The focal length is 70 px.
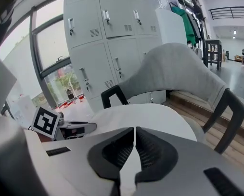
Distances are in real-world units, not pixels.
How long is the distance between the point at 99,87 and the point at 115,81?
15.7 cm

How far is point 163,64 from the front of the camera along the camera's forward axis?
344 millimetres

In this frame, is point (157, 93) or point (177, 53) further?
point (157, 93)

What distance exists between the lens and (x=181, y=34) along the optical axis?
0.554 meters

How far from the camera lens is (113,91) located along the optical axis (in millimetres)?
387

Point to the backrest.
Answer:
[176, 70]

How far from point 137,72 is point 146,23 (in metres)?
0.602

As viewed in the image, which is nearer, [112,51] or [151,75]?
[151,75]

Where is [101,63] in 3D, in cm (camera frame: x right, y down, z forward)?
(-18.0, -28.2, 57.2)

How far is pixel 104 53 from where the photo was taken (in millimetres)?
545

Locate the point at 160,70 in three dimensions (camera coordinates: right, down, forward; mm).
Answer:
(224, -159, 370)

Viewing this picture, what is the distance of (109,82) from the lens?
0.654 meters

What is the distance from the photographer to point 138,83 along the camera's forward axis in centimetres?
43.7

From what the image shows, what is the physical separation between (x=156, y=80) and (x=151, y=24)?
67.0 centimetres

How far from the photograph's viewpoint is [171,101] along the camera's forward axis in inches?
35.84

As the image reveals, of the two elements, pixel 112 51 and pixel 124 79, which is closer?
pixel 112 51

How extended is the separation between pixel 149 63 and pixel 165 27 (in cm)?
63.1

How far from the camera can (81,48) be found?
482 millimetres
